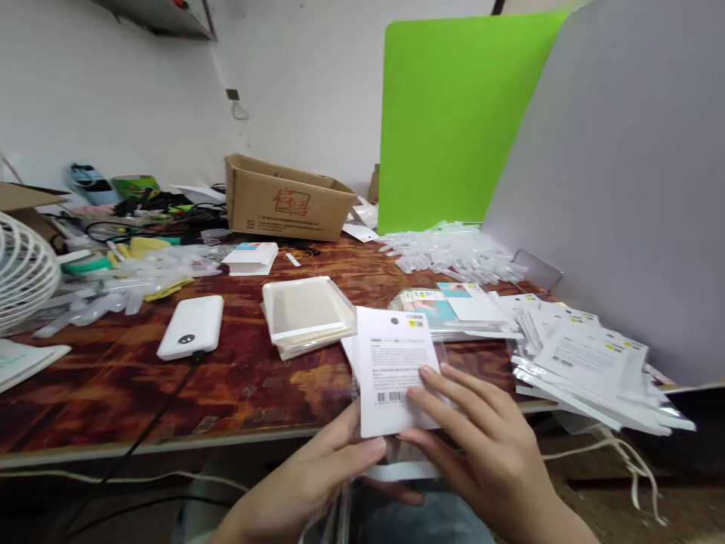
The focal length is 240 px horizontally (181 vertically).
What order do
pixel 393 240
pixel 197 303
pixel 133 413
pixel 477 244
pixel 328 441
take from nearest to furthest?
pixel 328 441 < pixel 133 413 < pixel 197 303 < pixel 477 244 < pixel 393 240

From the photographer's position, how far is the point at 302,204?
2.062 feet

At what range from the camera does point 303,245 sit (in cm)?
72.4

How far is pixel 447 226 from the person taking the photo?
0.753 meters

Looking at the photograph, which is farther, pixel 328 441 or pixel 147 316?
pixel 147 316

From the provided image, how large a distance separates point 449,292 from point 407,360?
269mm

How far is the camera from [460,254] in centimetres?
64.2

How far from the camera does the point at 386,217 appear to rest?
76.1cm

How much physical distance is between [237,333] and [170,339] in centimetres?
8.7

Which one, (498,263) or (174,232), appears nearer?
(498,263)

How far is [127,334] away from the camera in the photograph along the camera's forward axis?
38.8 cm

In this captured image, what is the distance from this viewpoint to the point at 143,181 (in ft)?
3.416

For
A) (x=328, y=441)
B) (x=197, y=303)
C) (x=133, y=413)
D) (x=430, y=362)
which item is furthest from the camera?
(x=197, y=303)

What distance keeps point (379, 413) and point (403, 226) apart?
70.1 cm

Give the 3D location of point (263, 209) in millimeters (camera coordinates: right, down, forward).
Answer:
(-248, -208, 605)

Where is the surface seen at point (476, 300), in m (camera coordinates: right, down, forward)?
(0.215, 0.071, 0.439)

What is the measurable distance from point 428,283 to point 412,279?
3.9 cm

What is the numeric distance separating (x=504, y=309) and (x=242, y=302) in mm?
496

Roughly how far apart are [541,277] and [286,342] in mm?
582

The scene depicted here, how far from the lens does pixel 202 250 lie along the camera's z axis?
0.596 metres

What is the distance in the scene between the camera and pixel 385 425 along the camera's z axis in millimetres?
181

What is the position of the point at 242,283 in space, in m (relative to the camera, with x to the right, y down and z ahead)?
(-0.267, 0.033, 0.533)

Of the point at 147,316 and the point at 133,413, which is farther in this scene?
the point at 147,316
